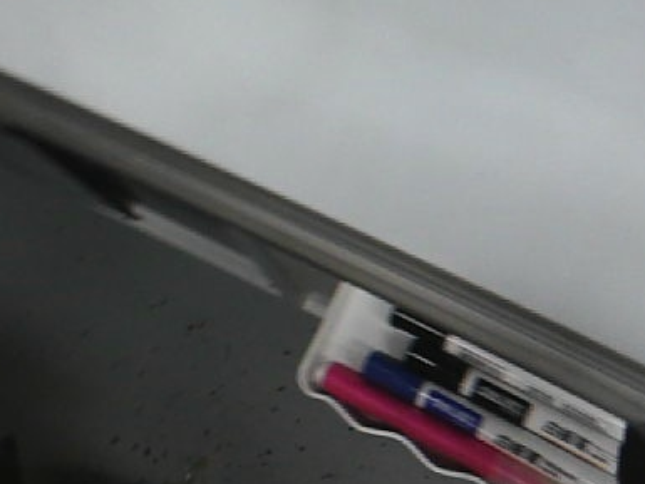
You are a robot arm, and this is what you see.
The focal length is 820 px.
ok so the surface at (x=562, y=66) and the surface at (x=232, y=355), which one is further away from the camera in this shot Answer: the surface at (x=232, y=355)
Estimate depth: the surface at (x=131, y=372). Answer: around 1.131 m
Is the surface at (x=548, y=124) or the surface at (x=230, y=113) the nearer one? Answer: the surface at (x=548, y=124)
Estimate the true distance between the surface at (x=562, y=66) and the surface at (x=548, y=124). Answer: around 0.016 m
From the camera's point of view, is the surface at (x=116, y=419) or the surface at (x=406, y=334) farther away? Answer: the surface at (x=116, y=419)
